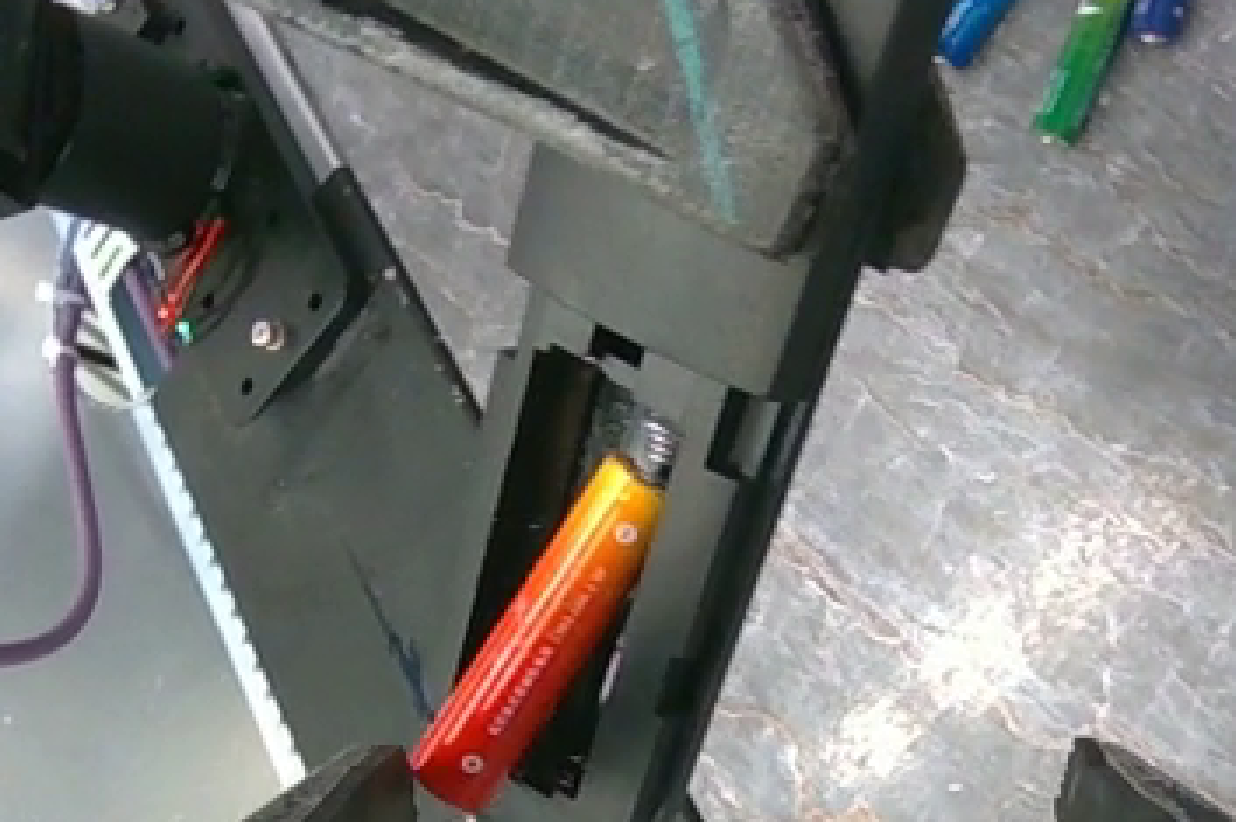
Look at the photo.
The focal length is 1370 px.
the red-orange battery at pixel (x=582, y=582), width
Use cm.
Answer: 1.1 centimeters
